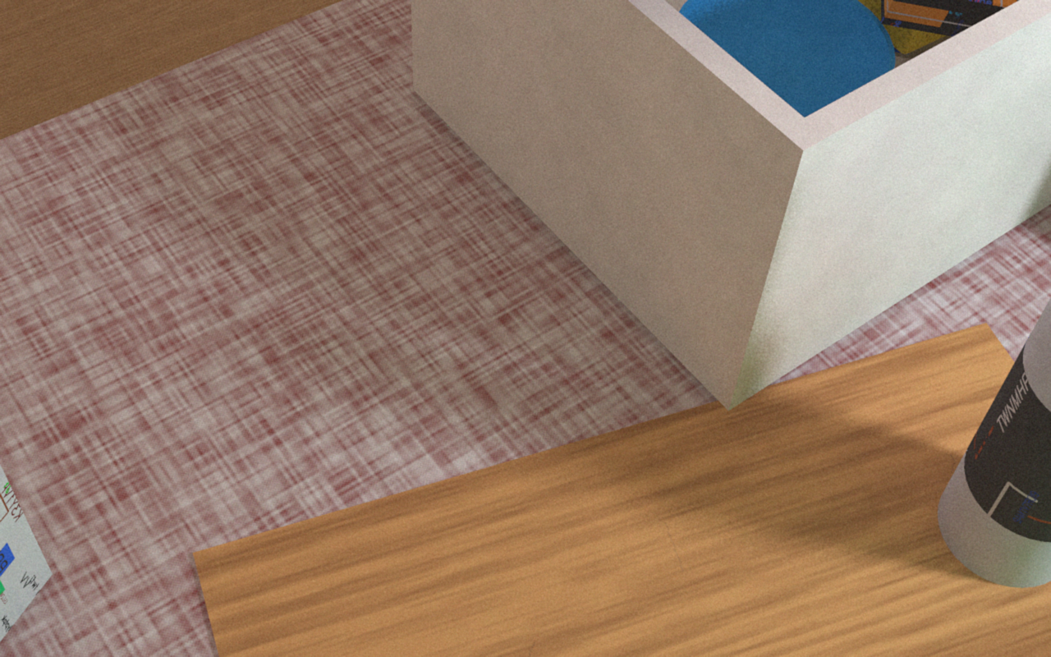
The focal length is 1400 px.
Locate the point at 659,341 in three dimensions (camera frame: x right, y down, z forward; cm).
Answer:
(6.5, 0.6, 67.1)

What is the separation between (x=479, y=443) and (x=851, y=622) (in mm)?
179

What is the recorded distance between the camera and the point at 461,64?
0.705 metres

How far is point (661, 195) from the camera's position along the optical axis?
0.607 m

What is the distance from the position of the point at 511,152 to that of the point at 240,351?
169 mm

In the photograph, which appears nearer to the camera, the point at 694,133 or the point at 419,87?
the point at 694,133

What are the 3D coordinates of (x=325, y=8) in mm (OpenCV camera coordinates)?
(-116, -185, 807)

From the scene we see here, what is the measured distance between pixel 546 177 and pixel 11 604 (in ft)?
1.022

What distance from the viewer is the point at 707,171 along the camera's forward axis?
0.569 meters

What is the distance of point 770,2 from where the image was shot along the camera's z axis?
0.801 metres

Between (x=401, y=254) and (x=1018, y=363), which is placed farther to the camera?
(x=401, y=254)

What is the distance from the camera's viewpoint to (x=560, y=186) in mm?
679

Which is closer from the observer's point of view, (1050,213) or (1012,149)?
(1012,149)

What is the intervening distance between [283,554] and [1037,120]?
0.391 m

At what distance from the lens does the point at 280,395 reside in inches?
25.28

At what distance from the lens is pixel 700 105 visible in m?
0.551

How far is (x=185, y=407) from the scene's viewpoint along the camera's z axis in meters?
0.636

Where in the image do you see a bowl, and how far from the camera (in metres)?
[799,45], 0.794 metres
